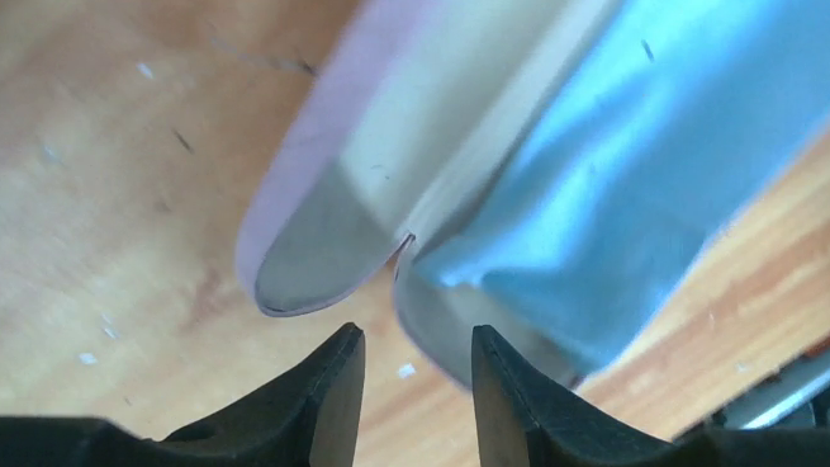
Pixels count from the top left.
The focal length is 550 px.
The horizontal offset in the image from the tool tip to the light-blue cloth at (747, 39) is 0.089 metres to the right.
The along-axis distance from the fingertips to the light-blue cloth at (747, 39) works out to 0.061 metres.
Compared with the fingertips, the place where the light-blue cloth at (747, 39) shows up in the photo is higher.
